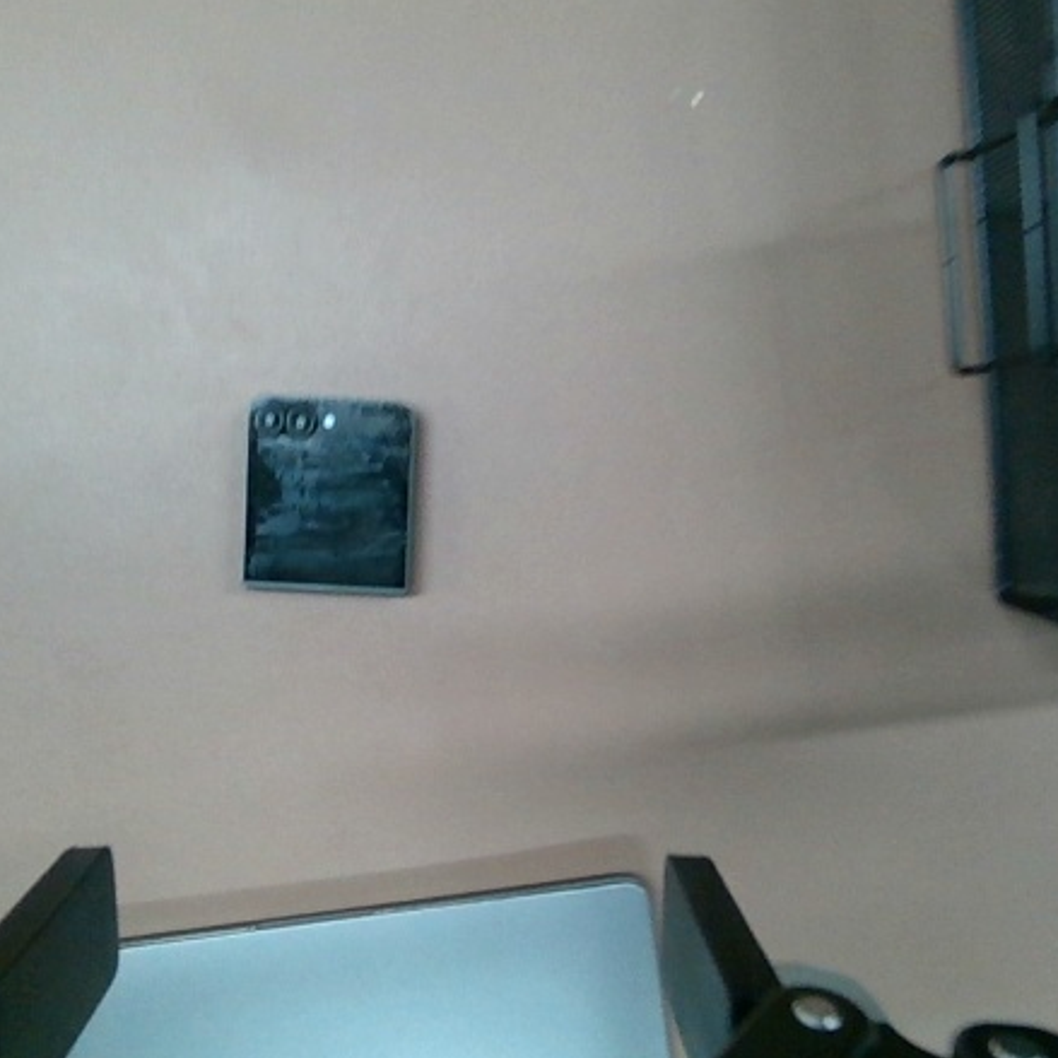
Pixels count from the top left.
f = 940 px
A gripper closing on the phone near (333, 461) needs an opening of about 7.2 cm.
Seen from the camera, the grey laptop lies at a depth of 42.9 cm.
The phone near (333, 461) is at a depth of 39.9 cm.
